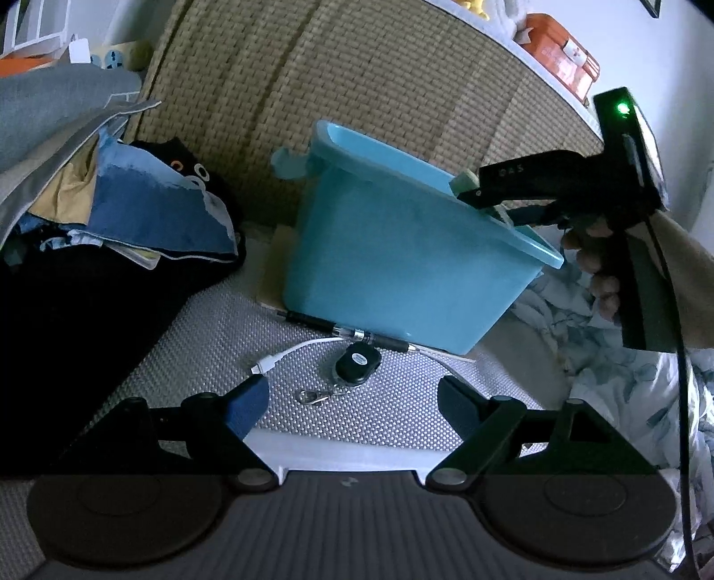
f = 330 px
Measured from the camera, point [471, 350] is 0.381 m away.
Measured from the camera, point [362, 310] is 0.296 m away.
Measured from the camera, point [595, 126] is 0.469 m away.
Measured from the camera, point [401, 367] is 0.300 m away.
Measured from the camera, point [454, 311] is 0.307 m away.
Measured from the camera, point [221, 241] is 0.276 m away.
